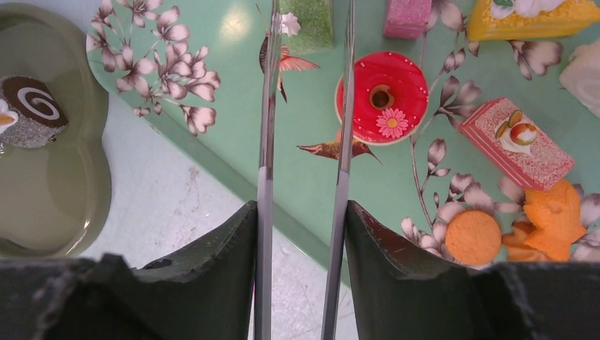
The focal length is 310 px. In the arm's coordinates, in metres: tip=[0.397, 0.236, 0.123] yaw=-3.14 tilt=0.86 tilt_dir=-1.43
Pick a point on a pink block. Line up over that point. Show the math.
Pink block: at (534, 163)
Spot straight below the gripper: (323, 186)
Error right in the picture ≈ 0.145 m
Error up in the picture ≈ 0.020 m
Picture right, in the arm's axes = (cos(yaw), sin(yaw)) = (cos(-3.14), sin(-3.14)) = (-1.000, -0.002)
Picture up, in the arm's axes = (-sin(yaw), cos(yaw)) = (0.002, -1.000)
Move = error right × picture right + error up × picture up = 0.145 × (-1.000, -0.002) + 0.020 × (0.002, -1.000) = (-0.145, -0.020) m
Target = tip + move = (0.397, 0.236) + (-0.145, -0.020) = (0.252, 0.216) m
Distance to move = √((-0.145)² + (-0.020)²) = 0.146 m
Lined up before moving (within 0.02 m)? 0.146 ≥ 0.02, so no
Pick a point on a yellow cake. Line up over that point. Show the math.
Yellow cake: at (561, 21)
Spot straight below the gripper: (323, 186)
Error right in the picture ≈ 0.162 m
Error up in the picture ≈ 0.114 m
Picture right, in the arm's axes = (cos(yaw), sin(yaw)) = (cos(-3.14), sin(-3.14)) = (-1.000, -0.002)
Picture up, in the arm's axes = (-sin(yaw), cos(yaw)) = (0.002, -1.000)
Move = error right × picture right + error up × picture up = 0.162 × (-1.000, -0.002) + 0.114 × (0.002, -1.000) = (-0.162, -0.114) m
Target = tip + move = (0.397, 0.236) + (-0.162, -0.114) = (0.235, 0.122) m
Distance to move = √((-0.162)² + (-0.114)²) = 0.198 m
Lined up before moving (within 0.02 m)? 0.198 ≥ 0.02, so no
